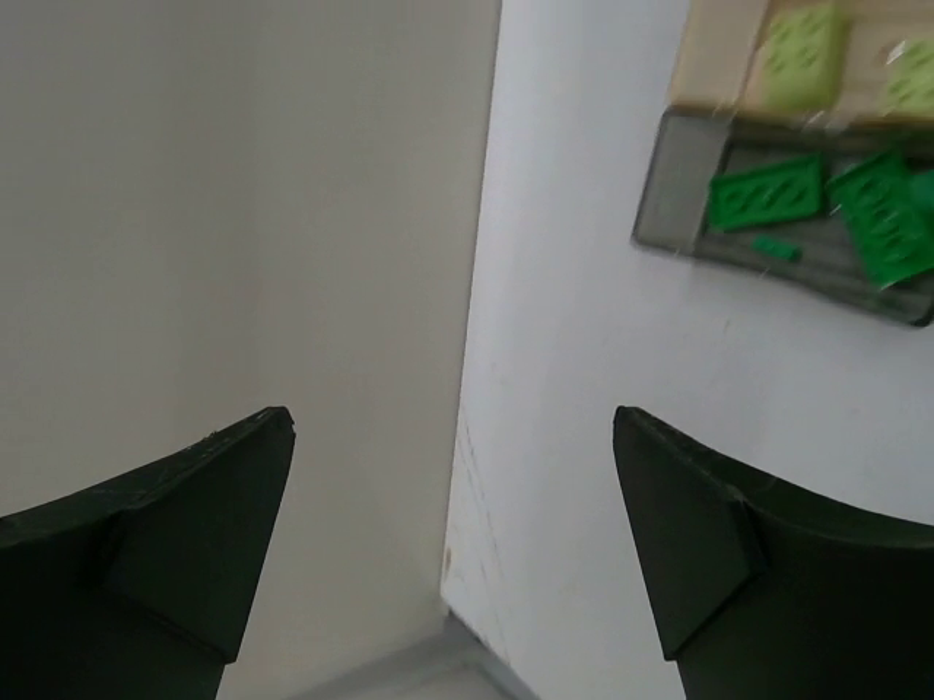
For alignment with the green brick located at (806, 40), would you move the gripper left or right?

Right.

How far should I advance the hand so its fingertips are level with the green brick located at (806, 40)? Round it.

9 in.

